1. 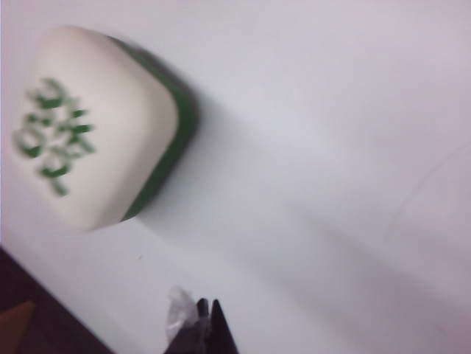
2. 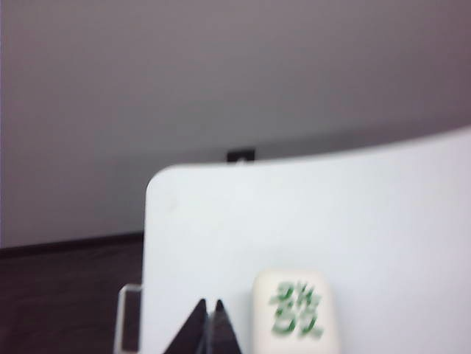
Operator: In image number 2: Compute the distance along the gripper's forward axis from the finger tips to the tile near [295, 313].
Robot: 16.3 cm
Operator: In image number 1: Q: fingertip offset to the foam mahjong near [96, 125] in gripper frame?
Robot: left by 6.7 cm, up by 1.4 cm and forward by 9.6 cm
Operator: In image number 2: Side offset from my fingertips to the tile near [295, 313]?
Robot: right by 6.2 cm
